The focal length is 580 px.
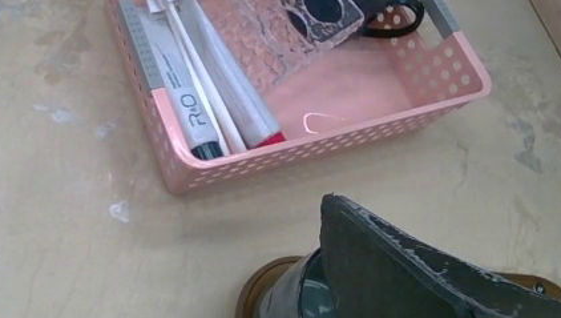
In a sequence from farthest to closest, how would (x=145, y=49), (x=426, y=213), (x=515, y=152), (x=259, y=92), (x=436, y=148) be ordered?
(x=515, y=152)
(x=436, y=148)
(x=426, y=213)
(x=259, y=92)
(x=145, y=49)

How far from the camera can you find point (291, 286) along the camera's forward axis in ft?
1.161

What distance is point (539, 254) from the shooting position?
583 millimetres

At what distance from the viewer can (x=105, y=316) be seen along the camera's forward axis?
1.315 feet

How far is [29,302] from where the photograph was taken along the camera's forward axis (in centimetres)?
38.2

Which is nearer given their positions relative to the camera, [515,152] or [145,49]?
[145,49]

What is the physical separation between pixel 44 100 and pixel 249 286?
0.218 m

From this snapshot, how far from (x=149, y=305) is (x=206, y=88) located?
0.590 ft

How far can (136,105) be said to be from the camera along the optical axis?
0.473 meters

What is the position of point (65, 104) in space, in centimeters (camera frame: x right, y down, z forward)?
(-17.5, -4.4, 44.7)

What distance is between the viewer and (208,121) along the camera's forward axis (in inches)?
18.10

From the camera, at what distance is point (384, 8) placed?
0.534m

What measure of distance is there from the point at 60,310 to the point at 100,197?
0.088 m

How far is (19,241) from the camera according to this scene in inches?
15.50

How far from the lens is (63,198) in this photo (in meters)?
0.418

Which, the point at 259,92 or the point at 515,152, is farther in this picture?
the point at 515,152

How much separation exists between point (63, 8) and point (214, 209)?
223 mm

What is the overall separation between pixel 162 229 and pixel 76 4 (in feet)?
0.717

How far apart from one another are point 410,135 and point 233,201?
0.200m

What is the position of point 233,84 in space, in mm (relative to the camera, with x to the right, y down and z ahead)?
(-40, -62, 478)

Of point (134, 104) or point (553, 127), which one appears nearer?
point (134, 104)

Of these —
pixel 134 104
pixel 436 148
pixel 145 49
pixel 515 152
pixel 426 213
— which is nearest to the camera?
pixel 145 49

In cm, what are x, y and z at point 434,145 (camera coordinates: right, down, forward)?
(14.4, -1.4, 58.7)
